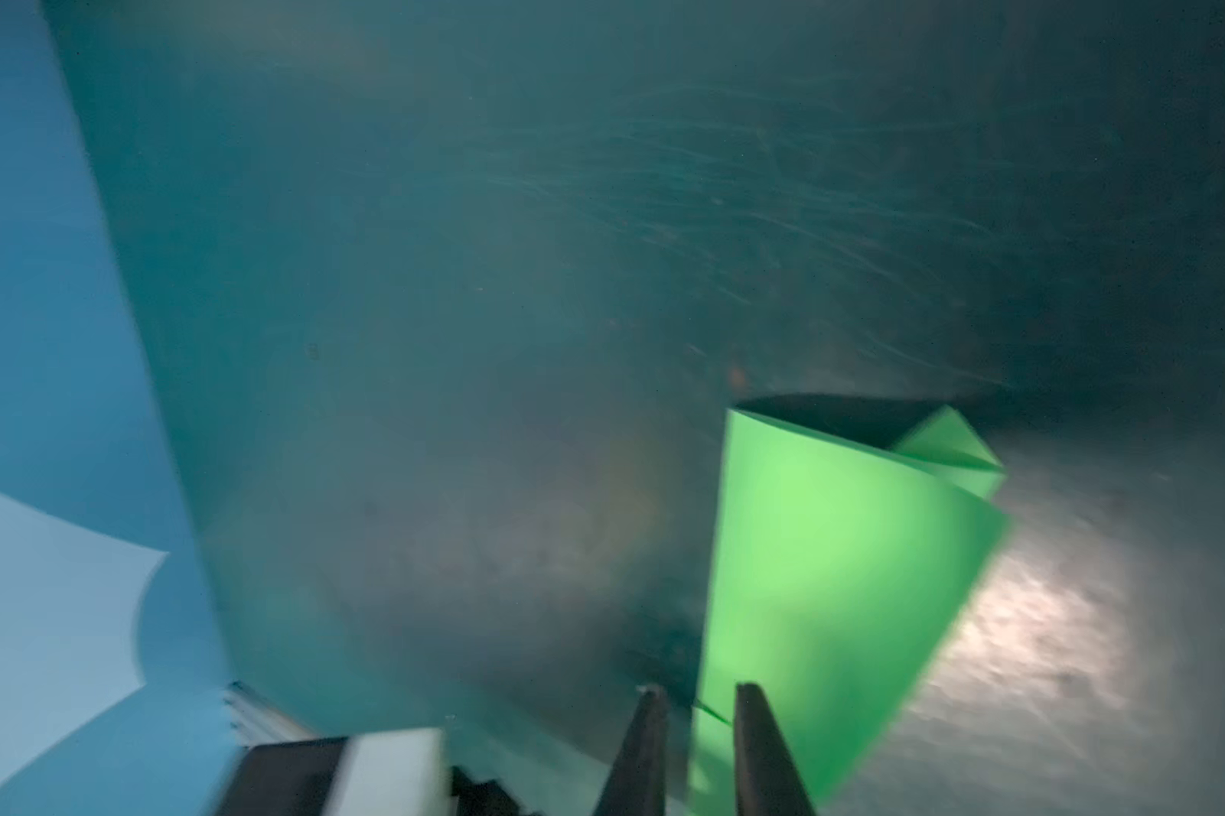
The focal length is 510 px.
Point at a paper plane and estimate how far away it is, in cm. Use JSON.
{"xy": [823, 572], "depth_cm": 15.2}
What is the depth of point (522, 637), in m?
0.262
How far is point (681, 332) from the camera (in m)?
0.174
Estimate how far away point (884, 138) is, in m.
0.130
